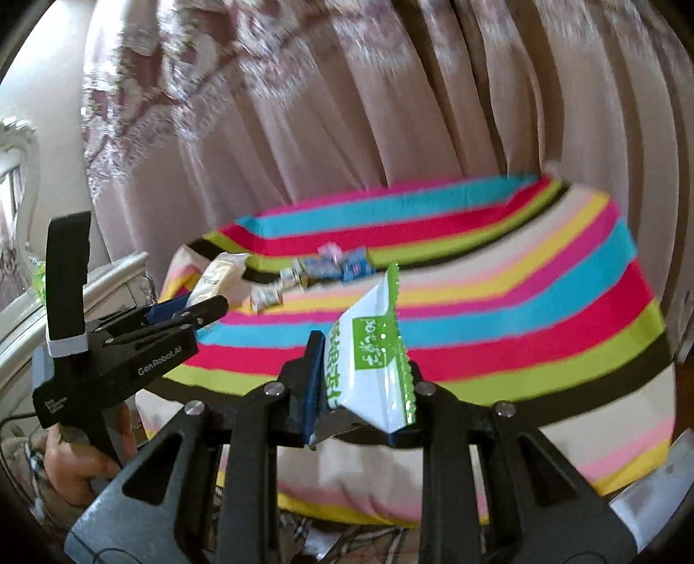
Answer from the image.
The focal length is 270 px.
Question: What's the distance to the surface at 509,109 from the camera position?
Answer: Roughly 15.4 inches.

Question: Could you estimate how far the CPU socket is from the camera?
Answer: I'd need a view that shows the CPU socket, and this one doesn't.

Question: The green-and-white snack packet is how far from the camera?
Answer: I'd say 3.3 inches.

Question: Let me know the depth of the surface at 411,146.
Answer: Roughly 21.3 inches from the viewpoint.

